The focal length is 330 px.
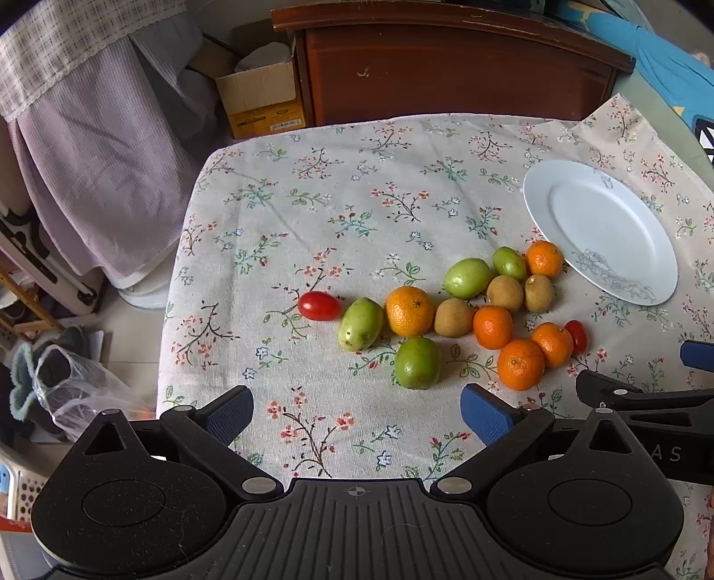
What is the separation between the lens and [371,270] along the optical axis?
260mm

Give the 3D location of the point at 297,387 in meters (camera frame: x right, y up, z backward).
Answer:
(-0.039, -0.051, -0.209)

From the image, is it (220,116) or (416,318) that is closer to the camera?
(416,318)

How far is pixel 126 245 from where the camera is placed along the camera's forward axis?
46.0 centimetres

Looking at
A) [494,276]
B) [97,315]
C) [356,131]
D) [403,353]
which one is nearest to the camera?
[403,353]

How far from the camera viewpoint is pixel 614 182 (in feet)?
0.991

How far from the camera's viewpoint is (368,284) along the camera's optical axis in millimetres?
252

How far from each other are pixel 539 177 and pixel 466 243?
0.141 m

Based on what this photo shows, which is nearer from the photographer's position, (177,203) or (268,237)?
(268,237)

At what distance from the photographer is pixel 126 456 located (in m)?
0.060

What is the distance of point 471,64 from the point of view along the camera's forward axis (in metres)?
0.312

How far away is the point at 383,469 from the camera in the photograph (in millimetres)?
181

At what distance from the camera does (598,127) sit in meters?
0.342

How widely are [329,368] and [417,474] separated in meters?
0.088

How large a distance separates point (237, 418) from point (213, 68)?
58.5cm

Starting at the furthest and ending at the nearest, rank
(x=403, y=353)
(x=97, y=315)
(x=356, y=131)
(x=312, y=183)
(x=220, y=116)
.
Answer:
(x=97, y=315), (x=220, y=116), (x=356, y=131), (x=312, y=183), (x=403, y=353)

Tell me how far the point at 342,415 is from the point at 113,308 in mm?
733

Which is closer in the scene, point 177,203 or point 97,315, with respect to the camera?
point 177,203

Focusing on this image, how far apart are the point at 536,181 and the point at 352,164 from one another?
0.198 metres

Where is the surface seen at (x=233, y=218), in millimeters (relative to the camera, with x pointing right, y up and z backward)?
(-119, 85, -294)

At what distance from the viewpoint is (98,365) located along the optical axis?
414 mm

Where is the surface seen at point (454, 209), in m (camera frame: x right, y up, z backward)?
(0.088, 0.092, -0.289)

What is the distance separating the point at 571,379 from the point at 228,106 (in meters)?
0.569
